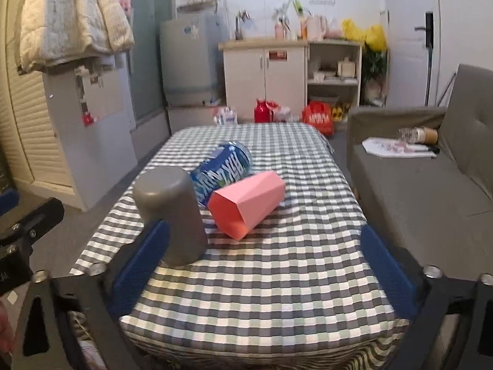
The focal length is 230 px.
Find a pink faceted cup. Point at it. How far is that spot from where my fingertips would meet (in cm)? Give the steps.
Where the fingertips would meet: at (267, 217), depth: about 12.9 cm
Pink faceted cup: at (248, 204), depth: about 26.7 cm
Forward = object depth - fingertip depth = 26.7 - 12.9 = 13.8 cm
Right of the fingertips: about -2.0 cm
Down from the fingertips: about 2.3 cm
Total distance = sqrt(forward^2 + right^2 + down^2) = sqrt(13.8^2 + (-2.0)^2 + 2.3^2) = 14.1 cm
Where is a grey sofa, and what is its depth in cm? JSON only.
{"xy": [455, 187], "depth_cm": 65.7}
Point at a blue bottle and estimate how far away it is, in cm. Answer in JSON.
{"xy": [224, 170], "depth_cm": 32.7}
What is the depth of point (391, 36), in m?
1.720
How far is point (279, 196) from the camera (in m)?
0.316
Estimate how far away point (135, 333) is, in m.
0.150
